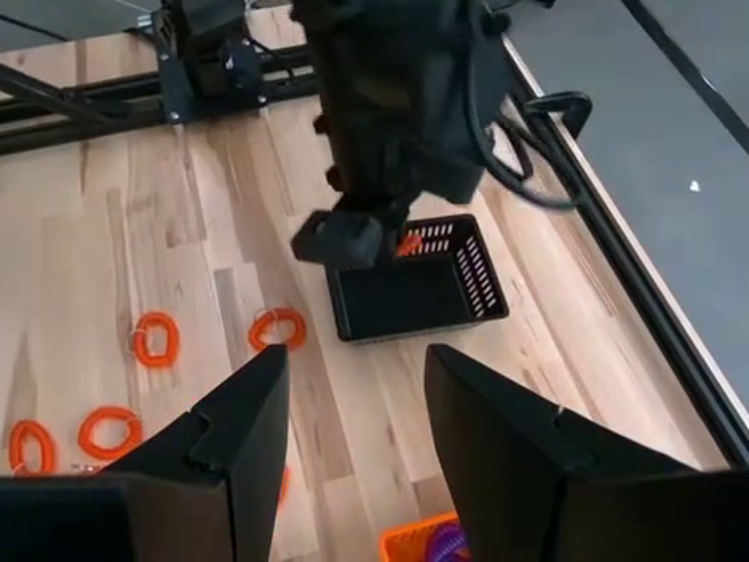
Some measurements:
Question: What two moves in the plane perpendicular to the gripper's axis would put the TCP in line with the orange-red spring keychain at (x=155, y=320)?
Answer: 17.2 centimetres left, then 16.9 centimetres down

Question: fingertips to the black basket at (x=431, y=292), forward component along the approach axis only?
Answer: 39.6 centimetres

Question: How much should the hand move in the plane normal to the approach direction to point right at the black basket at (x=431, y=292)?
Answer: 10.7 centimetres right, then 14.9 centimetres down

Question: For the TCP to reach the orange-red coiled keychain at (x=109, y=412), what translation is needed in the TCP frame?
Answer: 20.1 centimetres left, then 22.9 centimetres down, then 30.2 centimetres forward

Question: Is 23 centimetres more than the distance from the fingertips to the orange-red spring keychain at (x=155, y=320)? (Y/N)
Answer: N

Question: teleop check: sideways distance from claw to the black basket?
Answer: 10.7 centimetres right

